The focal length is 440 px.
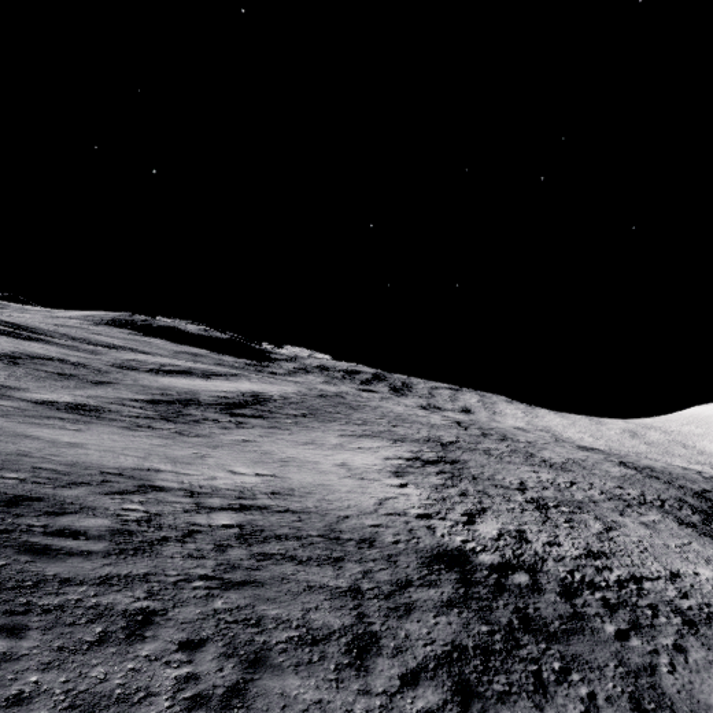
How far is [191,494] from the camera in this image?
1565 cm

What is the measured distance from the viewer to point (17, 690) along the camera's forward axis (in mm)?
6381

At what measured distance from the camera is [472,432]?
54.6m

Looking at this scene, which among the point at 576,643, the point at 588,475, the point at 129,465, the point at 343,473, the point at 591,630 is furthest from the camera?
the point at 588,475

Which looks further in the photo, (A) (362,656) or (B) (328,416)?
(B) (328,416)

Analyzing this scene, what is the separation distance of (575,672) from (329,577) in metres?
6.25

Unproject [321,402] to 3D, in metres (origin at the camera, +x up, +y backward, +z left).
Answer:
(-5.62, -53.08, 3.98)

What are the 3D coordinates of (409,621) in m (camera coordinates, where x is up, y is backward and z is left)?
(-6.41, -10.84, -1.31)

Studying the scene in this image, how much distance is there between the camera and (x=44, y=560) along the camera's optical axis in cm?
949

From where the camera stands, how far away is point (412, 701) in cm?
822

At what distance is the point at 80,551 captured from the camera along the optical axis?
10150 millimetres

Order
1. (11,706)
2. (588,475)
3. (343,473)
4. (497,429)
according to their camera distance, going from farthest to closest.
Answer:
(497,429) → (588,475) → (343,473) → (11,706)

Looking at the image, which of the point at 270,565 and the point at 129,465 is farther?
the point at 129,465

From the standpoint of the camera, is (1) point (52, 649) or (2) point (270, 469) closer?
(1) point (52, 649)

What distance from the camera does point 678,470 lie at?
193ft

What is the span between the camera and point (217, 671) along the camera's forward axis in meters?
7.70

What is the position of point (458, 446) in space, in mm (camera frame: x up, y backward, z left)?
(-8873, -42669, -10087)

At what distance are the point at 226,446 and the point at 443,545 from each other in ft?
44.7

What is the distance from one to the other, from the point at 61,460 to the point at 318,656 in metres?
11.7

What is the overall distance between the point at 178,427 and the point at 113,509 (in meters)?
15.2

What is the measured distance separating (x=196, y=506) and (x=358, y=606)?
640 cm

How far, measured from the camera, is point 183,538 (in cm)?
1211

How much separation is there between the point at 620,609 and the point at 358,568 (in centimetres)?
885
